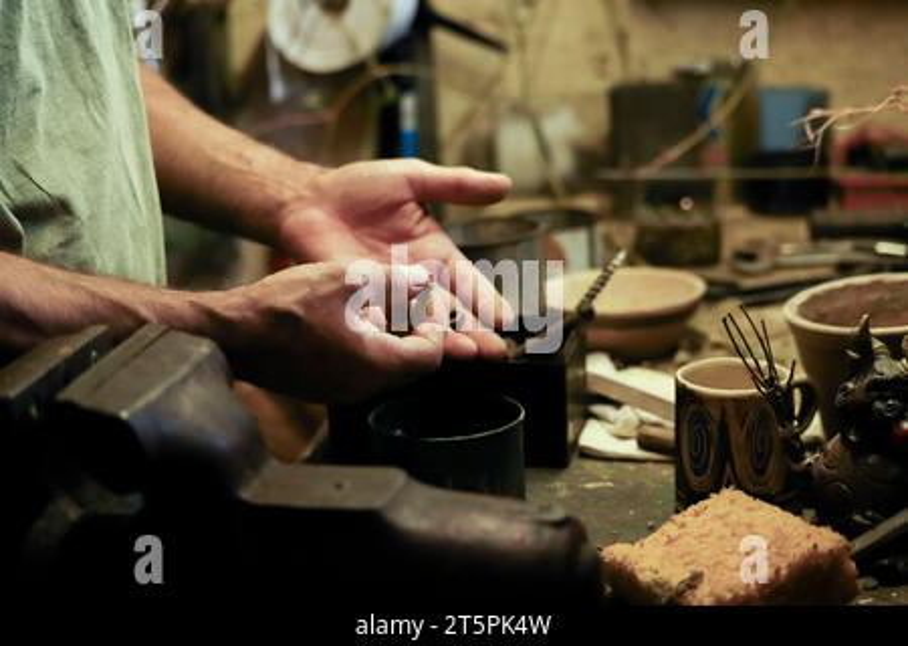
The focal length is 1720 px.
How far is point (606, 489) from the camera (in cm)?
119.2
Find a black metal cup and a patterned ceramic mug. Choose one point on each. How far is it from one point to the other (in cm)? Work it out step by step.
Black metal cup: at (455, 441), depth ≈ 104.5 cm
Patterned ceramic mug: at (731, 433), depth ≈ 108.4 cm
Difference across the image ≈ 17.4 cm
Depth difference = 108.4 - 104.5 = 3.9 cm
Total distance = √(difference across the image² + depth difference²) = √(17.4² + 3.9²) = 17.8 cm
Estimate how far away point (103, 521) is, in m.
0.91
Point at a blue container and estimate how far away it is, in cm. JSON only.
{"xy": [785, 116], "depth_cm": 204.4}
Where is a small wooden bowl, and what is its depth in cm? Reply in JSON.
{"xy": [636, 309], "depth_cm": 138.8}
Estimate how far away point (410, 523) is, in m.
0.88
